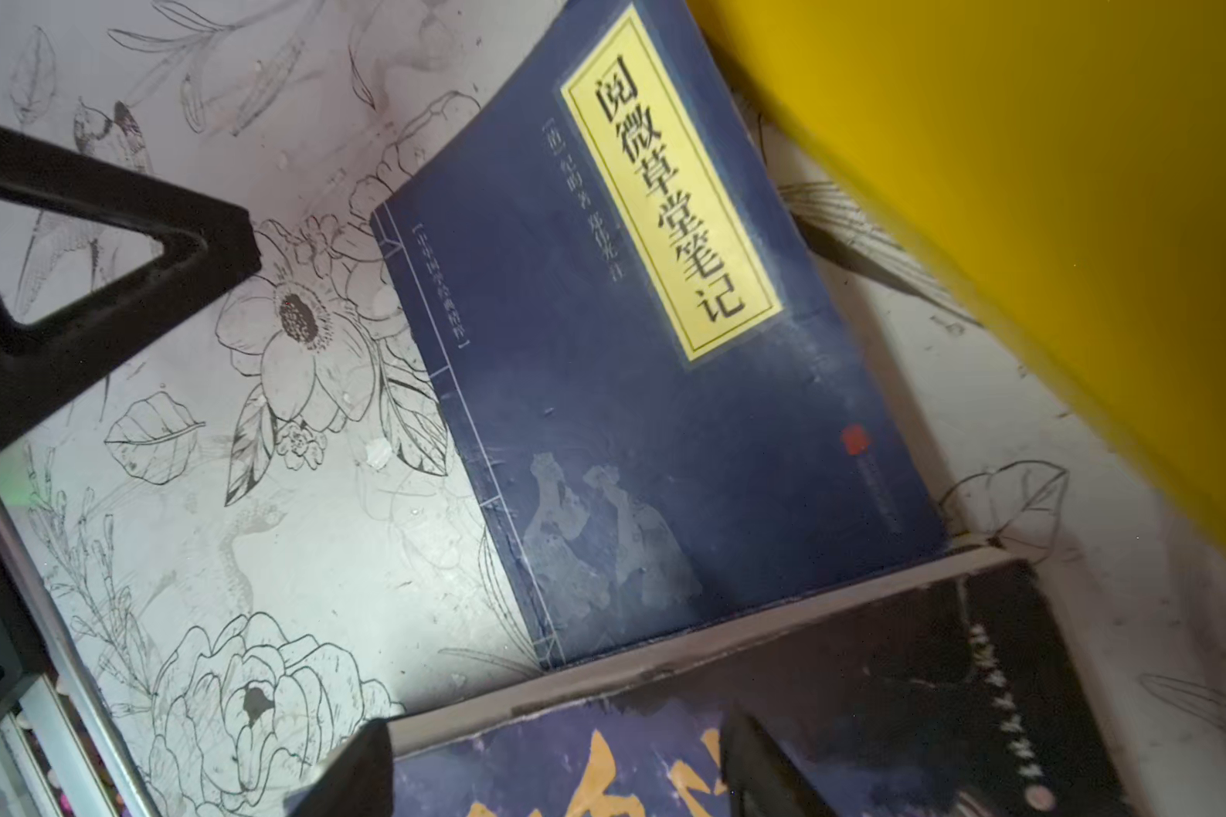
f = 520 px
If this photo were cut into a left photo and a right photo, which one, right or left, would the yellow cover at <1076, 149> mostly fit into?

Right.

On which side should I place a label so it sits over the yellow cover at <1076, 149>, right or left?

Right.

